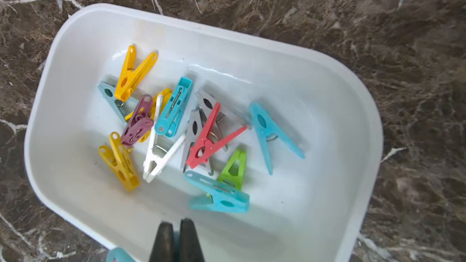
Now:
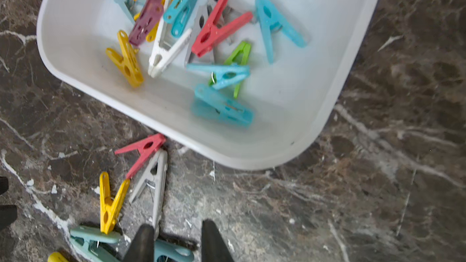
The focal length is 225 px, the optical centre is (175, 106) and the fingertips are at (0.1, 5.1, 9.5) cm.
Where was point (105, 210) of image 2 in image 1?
out of view
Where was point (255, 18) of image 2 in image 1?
[250, 124]
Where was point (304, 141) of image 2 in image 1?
out of view
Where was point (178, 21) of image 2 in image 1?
[170, 130]
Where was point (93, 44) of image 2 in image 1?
[85, 141]
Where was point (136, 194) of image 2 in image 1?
out of view
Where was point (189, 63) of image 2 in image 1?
[185, 171]
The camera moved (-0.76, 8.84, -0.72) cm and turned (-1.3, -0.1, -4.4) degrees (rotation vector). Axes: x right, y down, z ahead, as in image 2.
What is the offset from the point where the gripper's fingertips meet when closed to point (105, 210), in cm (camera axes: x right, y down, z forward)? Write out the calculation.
In image 1: out of view, so can't triangulate
Depth by eye ≈ 23.2 cm
Right of the camera ≈ -7.3 cm
Down from the camera ≈ 10.0 cm
Offset = (right, down, depth) - fingertips = (-7.3, 10.0, 23.2) - (0.1, 5.1, 9.5) = (-7.4, 4.9, 13.7) cm
Would the fingertips close on that exact spot? no
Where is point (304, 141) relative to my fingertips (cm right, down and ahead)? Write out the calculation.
In image 1: out of view, so can't triangulate
Depth by eye ≈ 13.2 cm
Right of the camera ≈ 7.6 cm
Down from the camera ≈ 1.9 cm
Offset = (right, down, depth) - fingertips = (7.6, 1.9, 13.2) - (0.1, 5.1, 9.5) = (7.5, -3.2, 3.7) cm
Would the fingertips close on that exact spot? no
